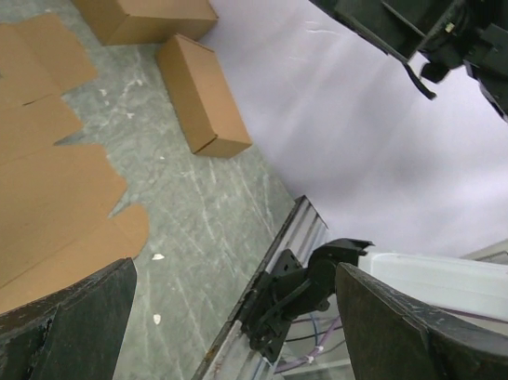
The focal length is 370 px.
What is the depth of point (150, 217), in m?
0.431
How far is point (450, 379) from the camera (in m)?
0.071
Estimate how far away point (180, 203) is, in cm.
47.9
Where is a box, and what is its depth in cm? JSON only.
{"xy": [211, 121], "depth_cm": 52.1}
